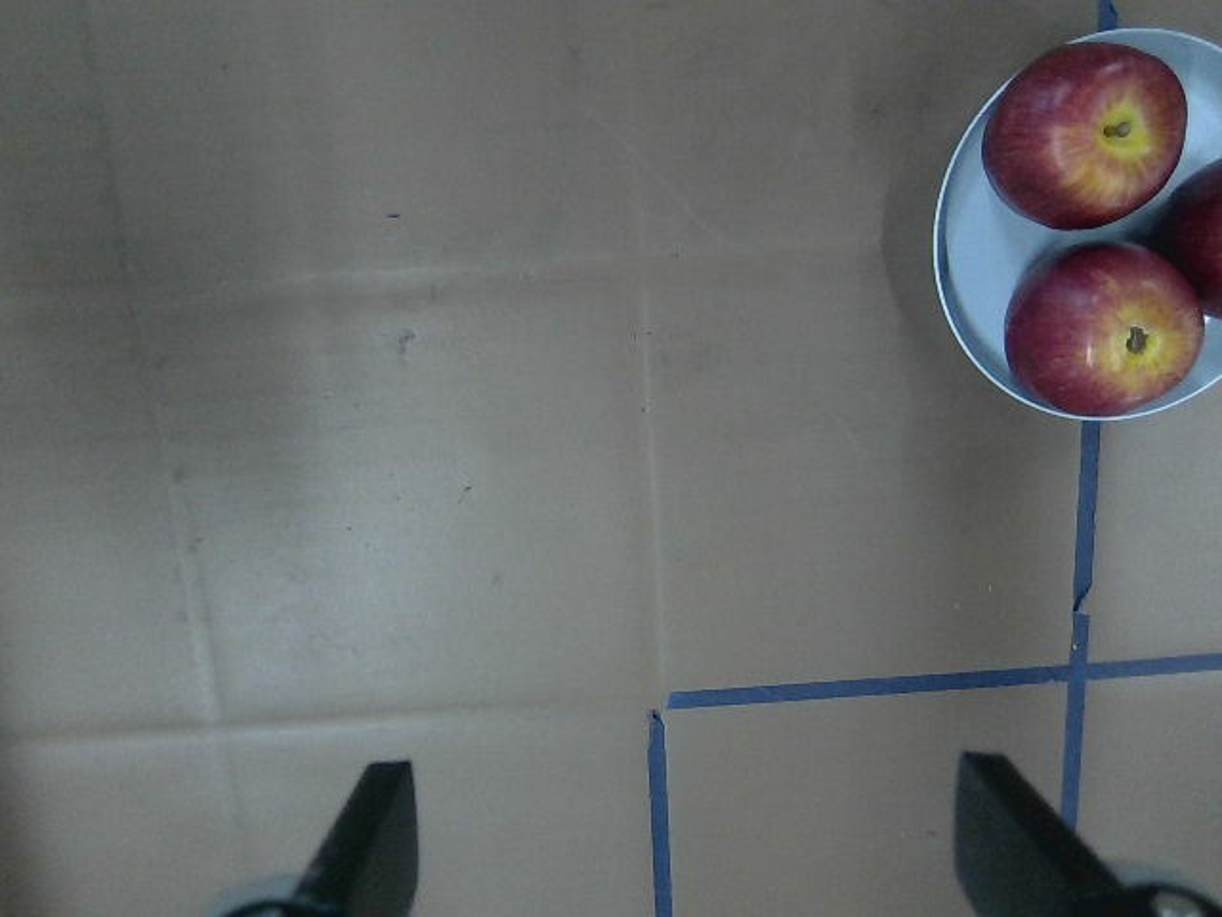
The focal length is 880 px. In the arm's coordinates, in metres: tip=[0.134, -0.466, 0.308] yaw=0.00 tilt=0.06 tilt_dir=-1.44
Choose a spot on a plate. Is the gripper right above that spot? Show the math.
Plate: at (986, 247)
Spot straight below the gripper: (635, 482)
Error right in the picture ~ 0.175 m
Error up in the picture ~ 0.118 m
Picture right, in the arm's axes = (cos(yaw), sin(yaw)) = (cos(0.00), sin(0.00)) = (1.000, 0.000)
Picture up, in the arm's axes = (-sin(yaw), cos(yaw)) = (0.000, 1.000)
Move = error right * picture right + error up * picture up = 0.175 * (1.000, 0.000) + 0.118 * (0.000, 1.000) = (0.175, 0.118) m
Target = tip + move = (0.134, -0.466) + (0.175, 0.118) = (0.309, -0.348) m
Length of the move = sqrt(0.175**2 + 0.118**2) = 0.211 m
Lined up (within 0.02 m)? 0.211 >= 0.02, so no
